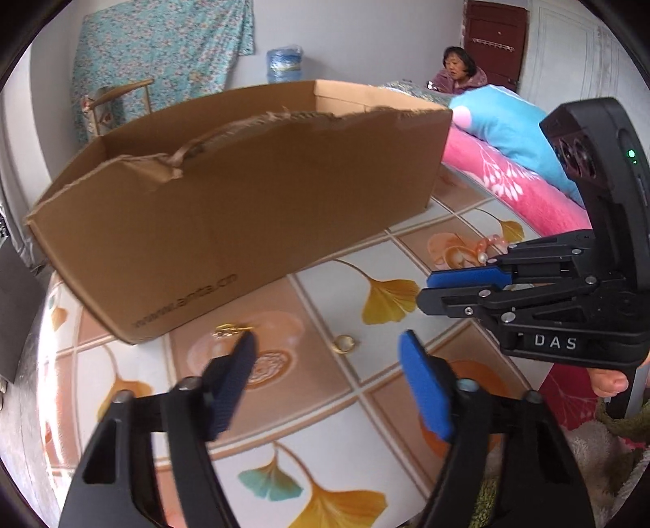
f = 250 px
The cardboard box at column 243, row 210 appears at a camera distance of 122 millimetres.
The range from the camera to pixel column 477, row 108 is 361 millimetres.
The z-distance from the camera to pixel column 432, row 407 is 69 millimetres.
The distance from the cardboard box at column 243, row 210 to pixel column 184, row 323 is 89 millimetres.
